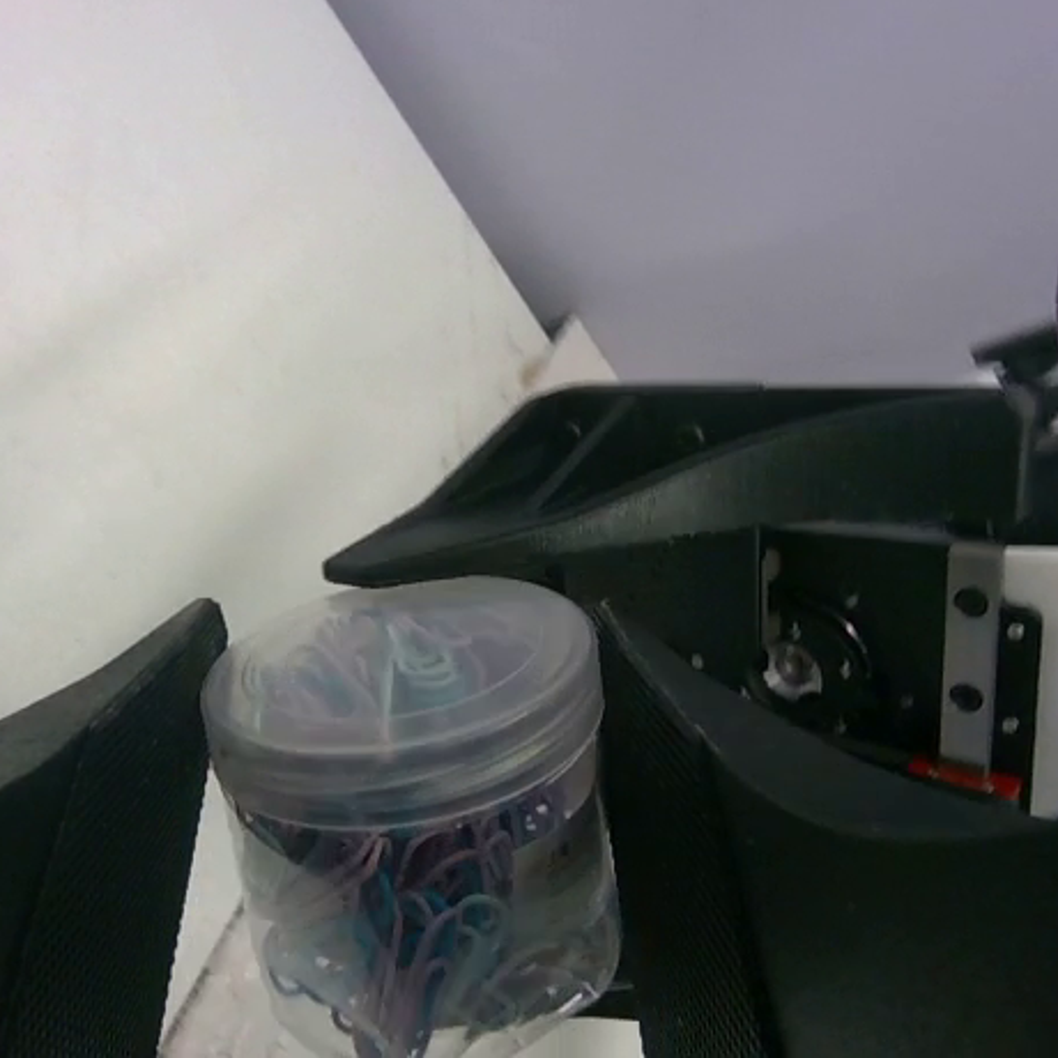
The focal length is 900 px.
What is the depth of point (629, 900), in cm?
12.1
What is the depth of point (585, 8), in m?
0.616
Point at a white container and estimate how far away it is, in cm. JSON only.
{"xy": [405, 730], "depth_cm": 10.8}
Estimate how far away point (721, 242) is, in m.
0.678
